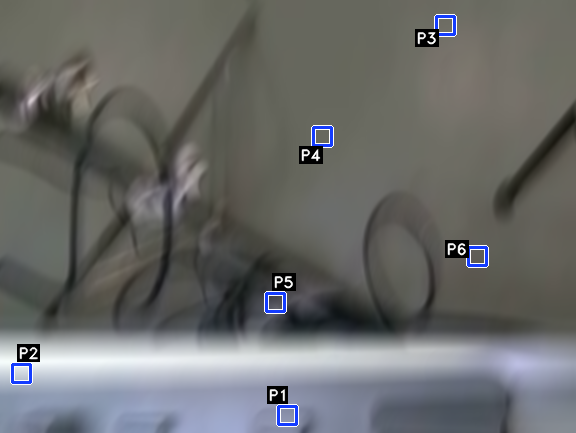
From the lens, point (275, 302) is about 105.4 cm away.
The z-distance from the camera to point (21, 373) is 26.7 cm.
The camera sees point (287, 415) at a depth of 25.2 cm.
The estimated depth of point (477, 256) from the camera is 108.7 cm.
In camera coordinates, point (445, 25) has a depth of 115.3 cm.
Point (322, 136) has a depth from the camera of 113.8 cm.
